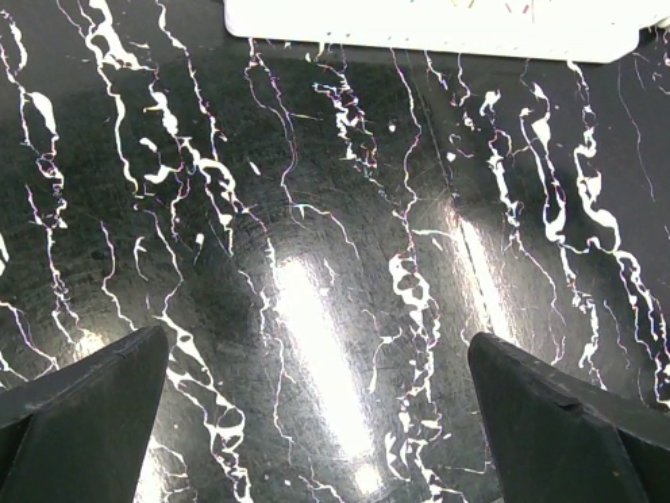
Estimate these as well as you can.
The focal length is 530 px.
Which side would I find the white power strip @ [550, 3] on relative to my fingers, left or right?
=> right
what is distance of the white power strip to the camera
Use m.
=> about 0.360 m
